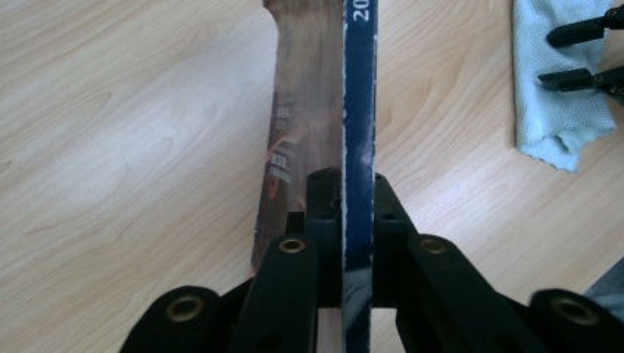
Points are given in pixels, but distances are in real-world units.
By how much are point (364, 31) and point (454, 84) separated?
11.12 inches

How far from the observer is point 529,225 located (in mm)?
313

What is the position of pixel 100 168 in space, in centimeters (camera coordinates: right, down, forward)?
(-18.2, -0.7, 27.4)

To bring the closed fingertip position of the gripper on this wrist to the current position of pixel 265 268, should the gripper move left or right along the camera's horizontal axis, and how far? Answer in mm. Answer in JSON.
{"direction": "left", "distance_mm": 20}

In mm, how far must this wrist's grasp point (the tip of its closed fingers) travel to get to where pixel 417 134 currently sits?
219

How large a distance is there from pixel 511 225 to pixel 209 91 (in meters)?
0.316

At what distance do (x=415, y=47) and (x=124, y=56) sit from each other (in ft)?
0.887

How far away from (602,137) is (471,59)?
161 mm

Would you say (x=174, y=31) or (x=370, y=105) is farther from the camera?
(x=174, y=31)

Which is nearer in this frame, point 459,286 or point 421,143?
point 459,286

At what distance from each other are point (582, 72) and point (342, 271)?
340mm

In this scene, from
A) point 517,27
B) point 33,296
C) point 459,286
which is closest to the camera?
point 459,286

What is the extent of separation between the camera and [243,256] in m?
0.284

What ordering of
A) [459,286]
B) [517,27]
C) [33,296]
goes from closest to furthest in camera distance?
[459,286]
[33,296]
[517,27]

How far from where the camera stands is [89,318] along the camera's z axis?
26.8 centimetres

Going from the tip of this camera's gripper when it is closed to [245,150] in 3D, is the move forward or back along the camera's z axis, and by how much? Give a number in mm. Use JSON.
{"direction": "forward", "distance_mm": 176}

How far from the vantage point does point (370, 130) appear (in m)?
0.071

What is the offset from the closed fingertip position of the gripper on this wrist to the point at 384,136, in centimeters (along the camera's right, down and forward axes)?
(5.9, -4.5, 19.0)

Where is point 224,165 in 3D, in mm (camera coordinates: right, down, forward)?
(-77, -10, 286)

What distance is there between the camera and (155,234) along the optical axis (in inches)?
10.90

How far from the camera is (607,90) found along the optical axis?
286 millimetres

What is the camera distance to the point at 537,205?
0.316 metres

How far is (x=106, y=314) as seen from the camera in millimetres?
270

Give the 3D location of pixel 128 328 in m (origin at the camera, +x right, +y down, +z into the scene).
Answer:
(-0.156, 0.131, 0.271)

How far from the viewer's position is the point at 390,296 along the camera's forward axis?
0.081 meters

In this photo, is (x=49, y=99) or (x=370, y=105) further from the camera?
(x=49, y=99)

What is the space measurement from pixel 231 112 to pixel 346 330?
0.805ft
